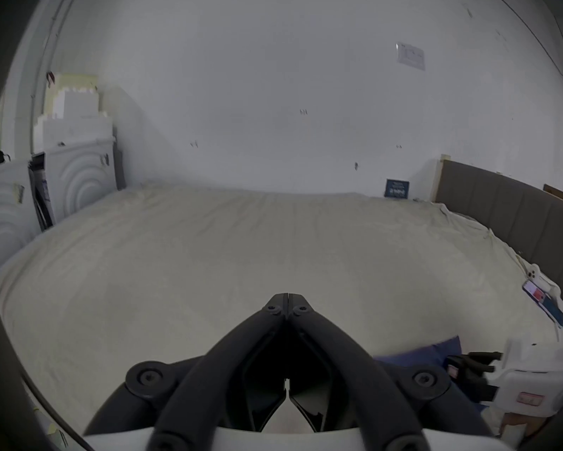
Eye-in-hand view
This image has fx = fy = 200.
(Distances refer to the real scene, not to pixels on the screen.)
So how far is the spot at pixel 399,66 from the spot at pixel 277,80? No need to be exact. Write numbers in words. Seventy-six centimetres
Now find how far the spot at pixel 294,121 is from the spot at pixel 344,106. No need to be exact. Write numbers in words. Thirty-one centimetres
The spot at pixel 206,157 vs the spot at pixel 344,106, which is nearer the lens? The spot at pixel 344,106
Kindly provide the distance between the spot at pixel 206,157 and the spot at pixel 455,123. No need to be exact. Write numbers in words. One hundred seventy centimetres
